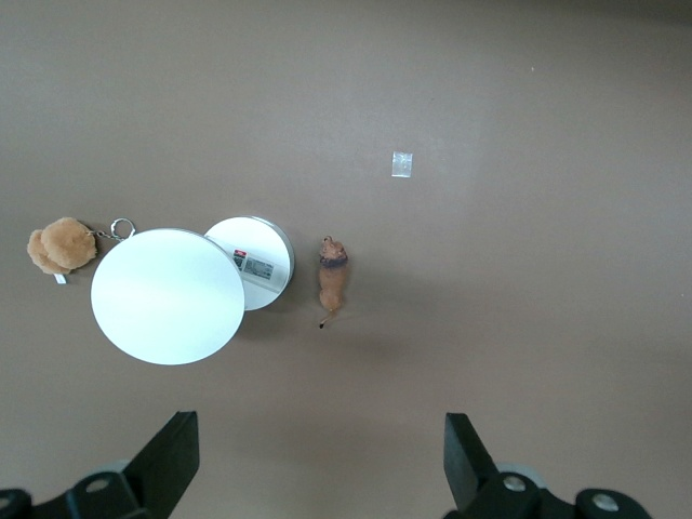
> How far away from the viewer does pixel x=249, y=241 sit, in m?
0.515 meters
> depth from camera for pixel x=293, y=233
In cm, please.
54.5 centimeters
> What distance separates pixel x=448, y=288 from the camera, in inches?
21.8 inches
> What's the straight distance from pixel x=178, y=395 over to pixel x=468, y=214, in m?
0.466 meters
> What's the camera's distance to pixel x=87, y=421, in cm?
59.3 centimeters
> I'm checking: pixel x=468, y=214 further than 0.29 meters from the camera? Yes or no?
Yes
